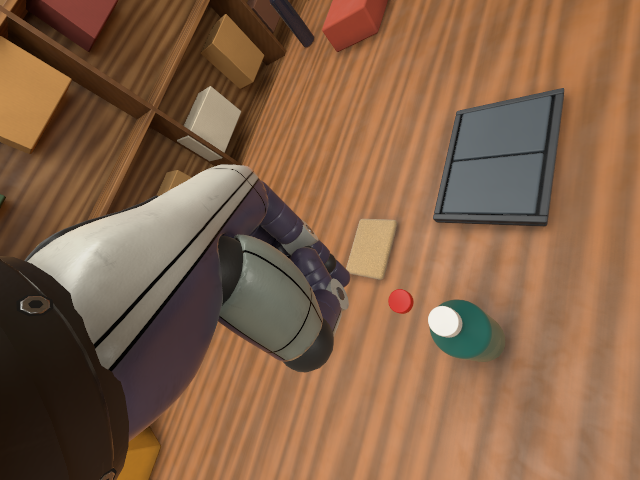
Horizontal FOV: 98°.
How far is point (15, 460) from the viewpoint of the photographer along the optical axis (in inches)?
1.25

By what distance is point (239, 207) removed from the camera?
0.323 ft

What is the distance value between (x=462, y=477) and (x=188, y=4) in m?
2.373

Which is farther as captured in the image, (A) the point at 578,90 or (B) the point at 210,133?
(B) the point at 210,133

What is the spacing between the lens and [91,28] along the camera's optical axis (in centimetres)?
119.0

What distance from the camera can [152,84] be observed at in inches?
61.15

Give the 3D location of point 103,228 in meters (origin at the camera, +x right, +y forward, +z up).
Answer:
(-0.048, 0.061, 0.003)

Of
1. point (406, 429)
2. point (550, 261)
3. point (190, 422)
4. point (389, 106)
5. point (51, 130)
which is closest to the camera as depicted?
point (550, 261)

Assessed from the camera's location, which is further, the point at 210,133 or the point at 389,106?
the point at 210,133

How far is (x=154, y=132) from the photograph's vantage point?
5.181 ft

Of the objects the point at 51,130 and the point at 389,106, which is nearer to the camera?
the point at 389,106

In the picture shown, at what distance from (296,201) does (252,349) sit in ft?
1.503

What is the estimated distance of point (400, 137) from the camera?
0.713 meters

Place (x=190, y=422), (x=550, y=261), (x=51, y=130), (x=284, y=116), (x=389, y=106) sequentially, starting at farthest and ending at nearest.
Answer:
(x=51, y=130) > (x=284, y=116) > (x=190, y=422) > (x=389, y=106) > (x=550, y=261)

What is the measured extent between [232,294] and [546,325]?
505 millimetres

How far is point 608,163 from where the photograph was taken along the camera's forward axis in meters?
0.434

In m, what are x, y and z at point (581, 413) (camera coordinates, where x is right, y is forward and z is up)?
(0.341, 0.362, -0.226)

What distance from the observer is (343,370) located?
588mm

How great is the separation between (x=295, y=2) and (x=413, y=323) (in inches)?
103.51

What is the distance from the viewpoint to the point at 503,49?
0.617 m

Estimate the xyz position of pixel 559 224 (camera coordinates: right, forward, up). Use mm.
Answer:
(384, 446, 25)

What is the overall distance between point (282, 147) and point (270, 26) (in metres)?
1.338

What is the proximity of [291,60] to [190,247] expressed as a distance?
146.1 cm
